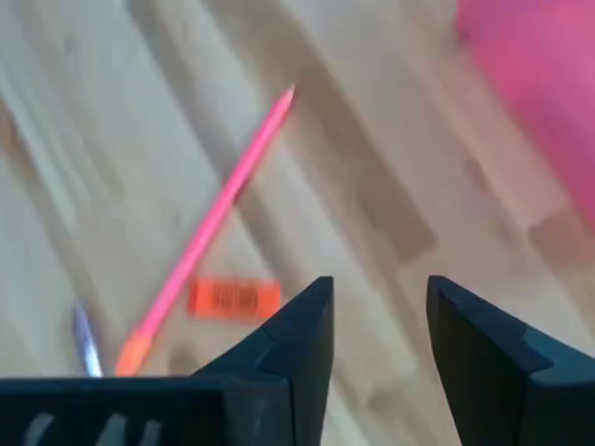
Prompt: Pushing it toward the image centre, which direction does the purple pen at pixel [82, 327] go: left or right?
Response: right

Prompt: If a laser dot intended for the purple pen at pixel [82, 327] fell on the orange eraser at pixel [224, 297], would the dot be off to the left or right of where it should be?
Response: right

